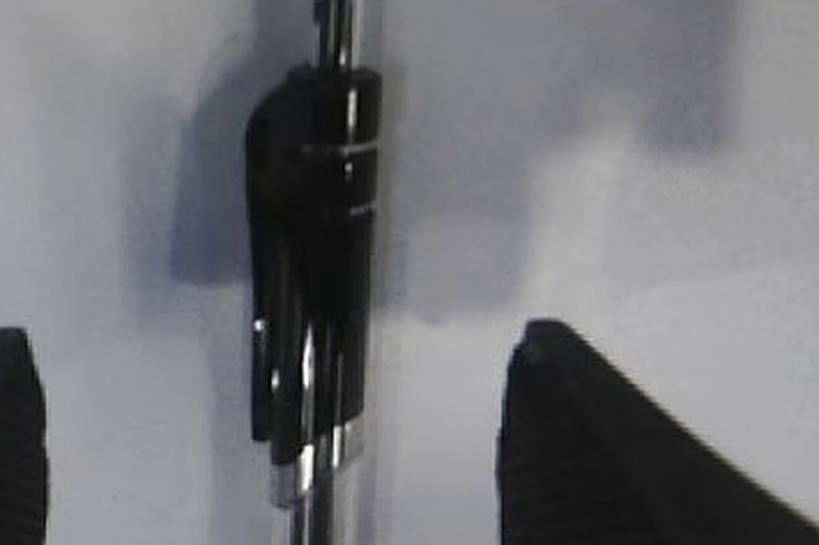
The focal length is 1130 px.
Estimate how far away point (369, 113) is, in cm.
13.3
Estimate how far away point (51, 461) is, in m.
0.15
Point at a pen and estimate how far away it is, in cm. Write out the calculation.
Location: (314, 129)
Edges: (255, 352), (365, 358)
Apparent span = √((365 - 255)² + (358 - 352)²) = 110 px
True span ≈ 1.4 cm
Distance = focal length · true span / apparent span = 1130 · 1.4 / 110 = 14.4 cm
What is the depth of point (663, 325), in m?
0.14
